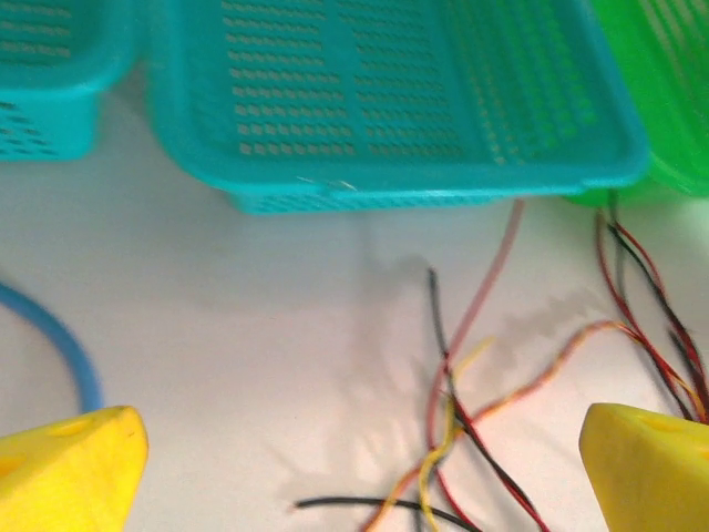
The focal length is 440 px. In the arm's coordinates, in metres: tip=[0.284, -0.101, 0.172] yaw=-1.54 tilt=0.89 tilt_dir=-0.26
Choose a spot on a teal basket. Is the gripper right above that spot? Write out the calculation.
Teal basket: pixel (296, 104)
Where the gripper would land: (265, 439)
Gap right in the picture ≈ 0.005 m
Gap up in the picture ≈ 0.216 m
Picture right, in the arm's axes = (cos(yaw), sin(yaw)) = (cos(-1.54), sin(-1.54)) = (0.031, -1.000)
Picture up, in the arm's axes = (-sin(yaw), cos(yaw)) = (1.000, 0.031)
Move = gap right × picture right + gap up × picture up = 0.005 × (0.031, -1.000) + 0.216 × (1.000, 0.031) = (0.216, 0.002) m
Goal = tip + move = (0.284, -0.101) + (0.216, 0.002) = (0.500, -0.099) m
Length of the move = √(0.216² + 0.002²) = 0.216 m
Lined up (within 0.02 m)? 0.216 ≥ 0.02, so no
